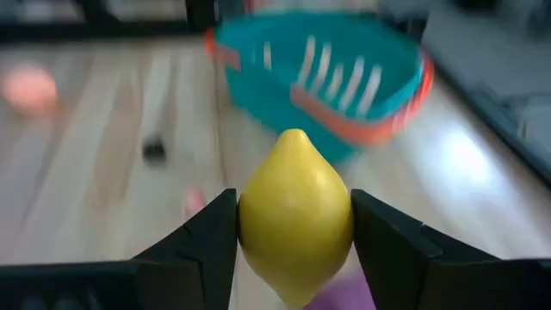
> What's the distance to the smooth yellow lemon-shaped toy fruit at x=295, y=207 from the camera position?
87 millimeters.
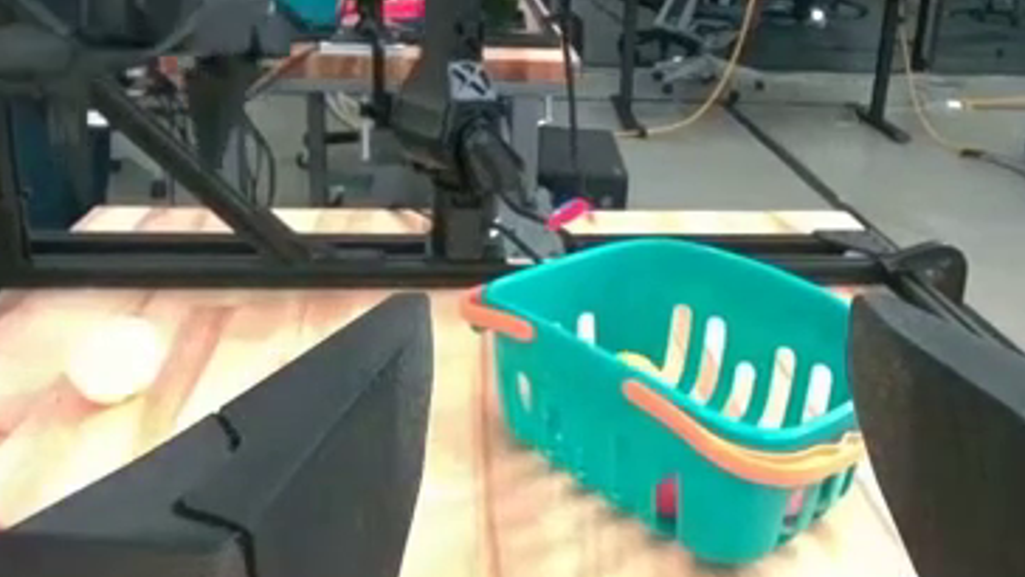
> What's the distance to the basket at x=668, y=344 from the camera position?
630 millimeters.
